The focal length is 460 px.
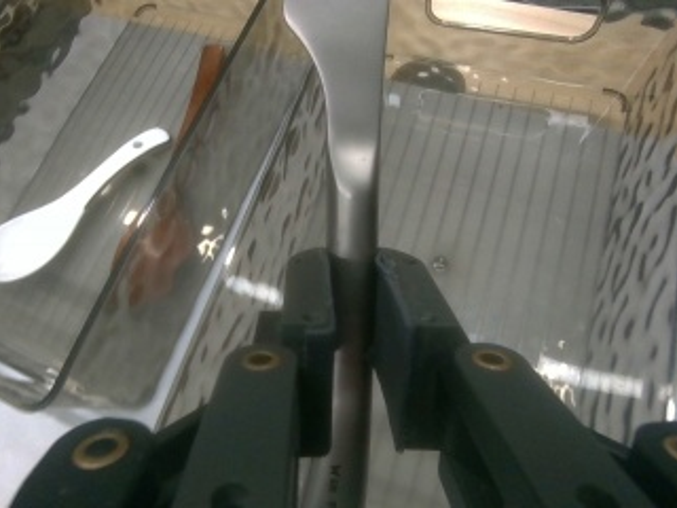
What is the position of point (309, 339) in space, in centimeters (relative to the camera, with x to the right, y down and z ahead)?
(-0.4, 1.3, 6.9)

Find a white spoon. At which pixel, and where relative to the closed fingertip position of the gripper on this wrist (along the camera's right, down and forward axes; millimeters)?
(58, 225), offset (-168, -24, 149)

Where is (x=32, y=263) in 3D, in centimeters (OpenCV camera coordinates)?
(-17.5, 0.5, 25.2)

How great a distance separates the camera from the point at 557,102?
0.267 m

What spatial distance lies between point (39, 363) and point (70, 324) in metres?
0.027

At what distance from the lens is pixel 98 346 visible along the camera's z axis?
18.1 centimetres

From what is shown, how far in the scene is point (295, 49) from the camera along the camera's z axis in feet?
0.880

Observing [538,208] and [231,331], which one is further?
[538,208]

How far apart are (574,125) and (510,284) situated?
0.330 feet

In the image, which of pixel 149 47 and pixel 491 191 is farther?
pixel 149 47

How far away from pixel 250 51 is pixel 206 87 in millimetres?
81

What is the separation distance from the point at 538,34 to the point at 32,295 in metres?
0.323

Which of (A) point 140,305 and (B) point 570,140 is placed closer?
(A) point 140,305

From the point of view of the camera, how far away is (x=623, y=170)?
0.789 ft

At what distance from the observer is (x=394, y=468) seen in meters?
0.213

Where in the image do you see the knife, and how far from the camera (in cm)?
(350, 136), 8.4 cm

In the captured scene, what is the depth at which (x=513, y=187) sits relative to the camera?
25.4 cm

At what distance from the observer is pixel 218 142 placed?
22.2 centimetres

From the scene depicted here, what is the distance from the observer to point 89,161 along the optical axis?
0.292 metres

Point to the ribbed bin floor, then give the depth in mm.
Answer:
[517,212], 248 mm
